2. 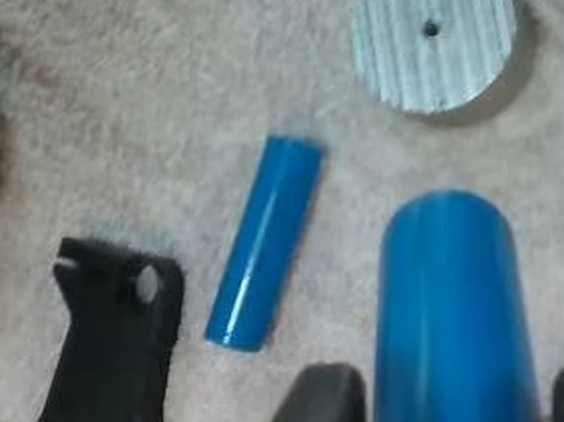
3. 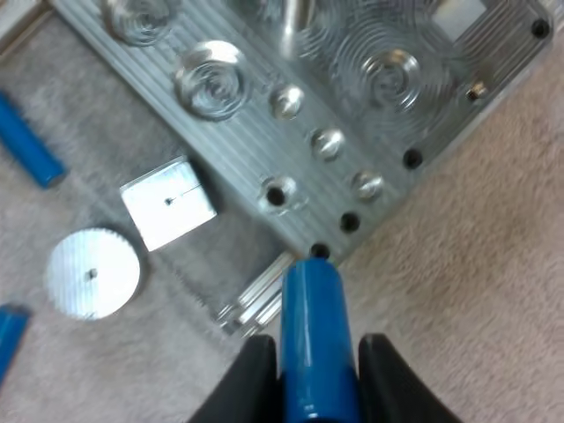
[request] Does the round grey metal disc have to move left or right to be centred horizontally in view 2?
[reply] Left.
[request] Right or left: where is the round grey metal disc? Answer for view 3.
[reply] Left.
